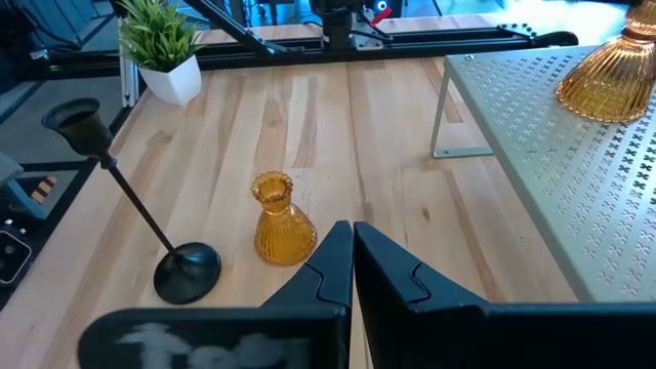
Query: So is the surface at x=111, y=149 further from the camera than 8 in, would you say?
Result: yes
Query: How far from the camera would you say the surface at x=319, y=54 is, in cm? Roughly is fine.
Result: About 63 cm from the camera.
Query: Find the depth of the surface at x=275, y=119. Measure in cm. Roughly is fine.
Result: 53 cm.
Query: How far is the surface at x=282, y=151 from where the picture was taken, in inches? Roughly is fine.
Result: Approximately 19 in.
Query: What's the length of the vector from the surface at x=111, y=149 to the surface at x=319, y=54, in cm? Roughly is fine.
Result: I'd say 39 cm.
